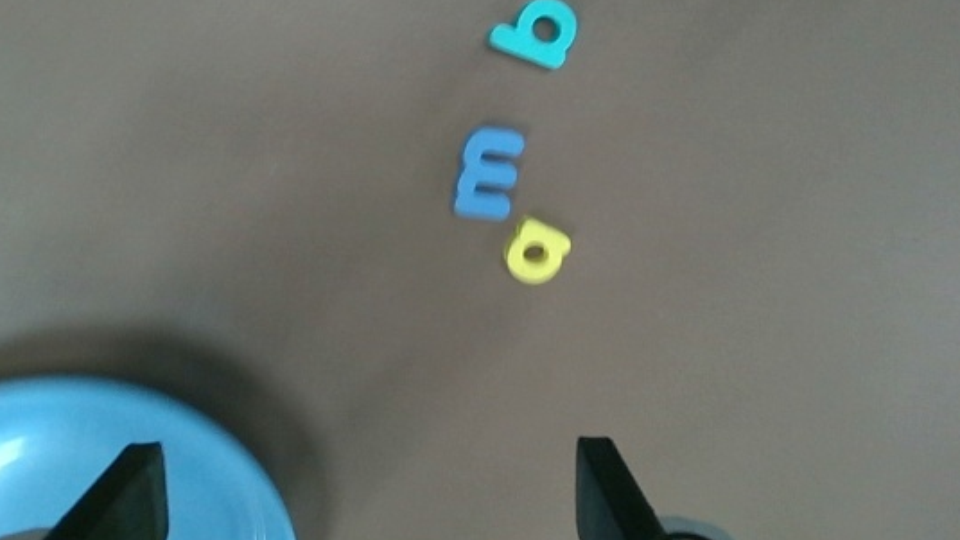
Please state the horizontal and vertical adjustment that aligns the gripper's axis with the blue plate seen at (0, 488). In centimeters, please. Move 17.1 cm to the left and 7.9 cm down.
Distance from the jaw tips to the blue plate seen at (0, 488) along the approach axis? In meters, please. Still 0.128 m.
